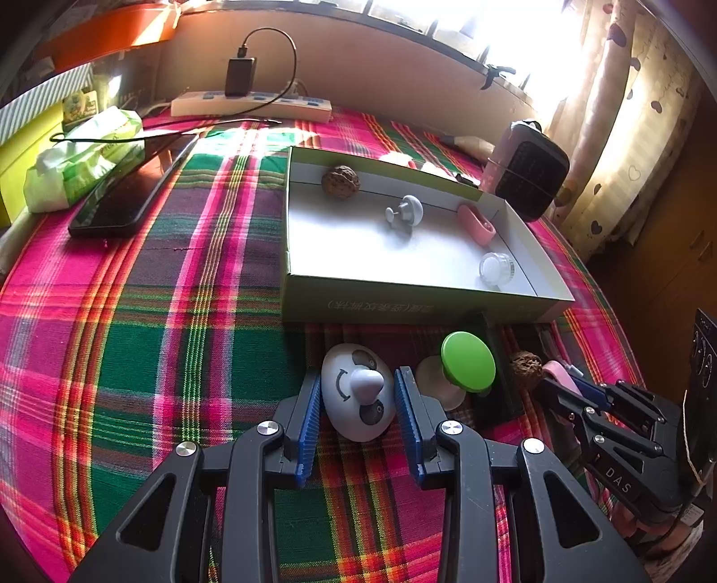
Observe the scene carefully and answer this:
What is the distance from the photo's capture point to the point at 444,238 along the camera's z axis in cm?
23.4

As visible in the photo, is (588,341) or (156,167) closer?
(156,167)

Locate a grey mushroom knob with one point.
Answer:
(406, 213)

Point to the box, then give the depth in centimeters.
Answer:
[403,304], 14.1 centimeters

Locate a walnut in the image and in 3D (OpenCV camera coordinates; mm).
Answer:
[339,180], at (-14, -96, 200)

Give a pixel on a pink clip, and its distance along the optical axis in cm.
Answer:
(476,222), 24.5 cm

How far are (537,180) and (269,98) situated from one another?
40.1cm

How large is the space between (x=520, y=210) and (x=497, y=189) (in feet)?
0.168

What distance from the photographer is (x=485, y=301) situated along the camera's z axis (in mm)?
154

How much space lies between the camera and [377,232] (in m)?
0.208

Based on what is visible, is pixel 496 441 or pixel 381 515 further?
pixel 496 441

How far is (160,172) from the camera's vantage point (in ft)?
0.561

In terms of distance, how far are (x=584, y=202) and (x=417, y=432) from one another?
99.8 cm

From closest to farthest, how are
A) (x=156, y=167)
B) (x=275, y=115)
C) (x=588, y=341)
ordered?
(x=156, y=167)
(x=588, y=341)
(x=275, y=115)

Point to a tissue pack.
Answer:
[80,161]

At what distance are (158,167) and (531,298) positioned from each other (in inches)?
12.62

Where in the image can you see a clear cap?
(497, 268)

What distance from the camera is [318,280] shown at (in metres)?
0.116

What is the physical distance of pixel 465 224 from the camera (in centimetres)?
25.8

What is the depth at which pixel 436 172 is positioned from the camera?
34.1 cm

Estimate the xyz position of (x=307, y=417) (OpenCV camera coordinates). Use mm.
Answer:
(-17, 37, 85)

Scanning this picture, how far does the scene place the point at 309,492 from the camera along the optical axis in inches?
3.77

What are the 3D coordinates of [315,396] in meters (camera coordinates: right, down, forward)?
(-0.016, 0.035, 0.100)
